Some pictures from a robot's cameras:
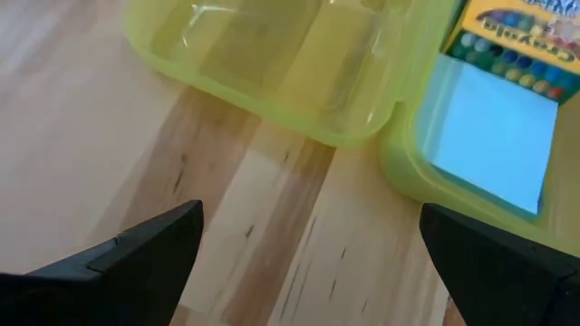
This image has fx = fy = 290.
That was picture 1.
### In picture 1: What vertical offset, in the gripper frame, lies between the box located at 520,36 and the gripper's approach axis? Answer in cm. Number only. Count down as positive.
-6.8

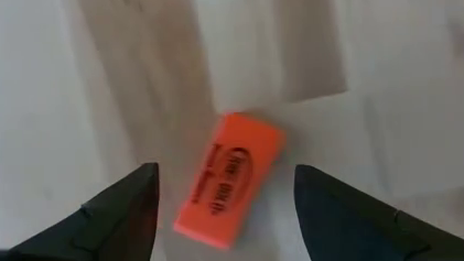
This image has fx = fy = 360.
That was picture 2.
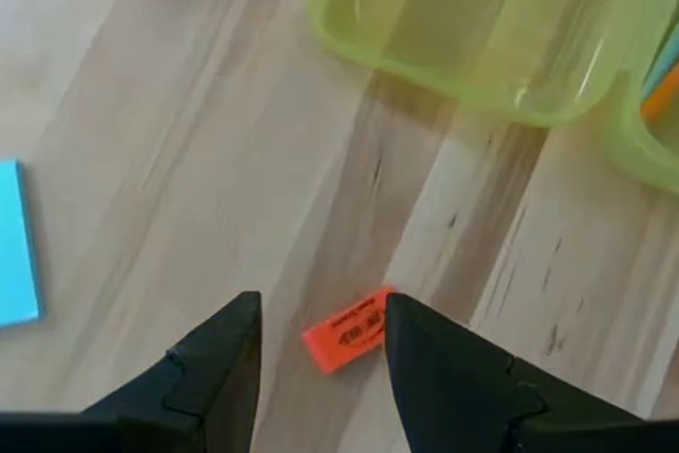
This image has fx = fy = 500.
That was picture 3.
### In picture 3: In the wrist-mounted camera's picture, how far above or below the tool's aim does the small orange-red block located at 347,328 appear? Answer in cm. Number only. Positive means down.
6.2

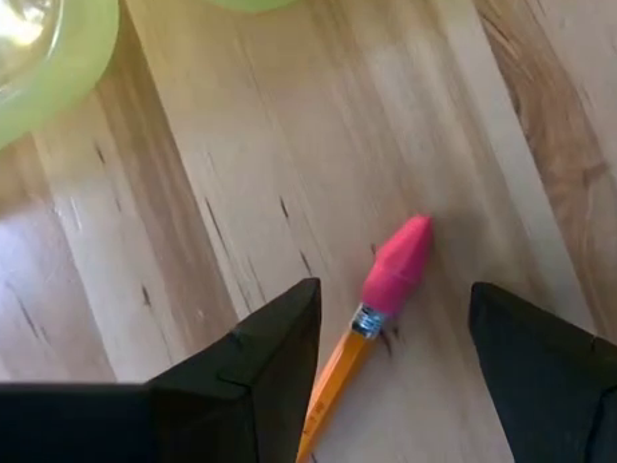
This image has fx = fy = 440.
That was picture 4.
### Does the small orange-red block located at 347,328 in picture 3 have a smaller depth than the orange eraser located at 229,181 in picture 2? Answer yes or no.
No.

